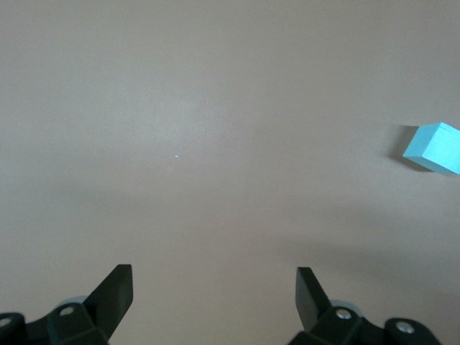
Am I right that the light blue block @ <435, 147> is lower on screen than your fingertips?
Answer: No.
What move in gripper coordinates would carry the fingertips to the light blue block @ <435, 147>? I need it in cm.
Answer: right by 31.8, up by 8.2 and forward by 26.4
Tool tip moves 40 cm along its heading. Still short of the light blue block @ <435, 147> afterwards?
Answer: No.
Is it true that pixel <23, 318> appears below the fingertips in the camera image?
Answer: Yes.
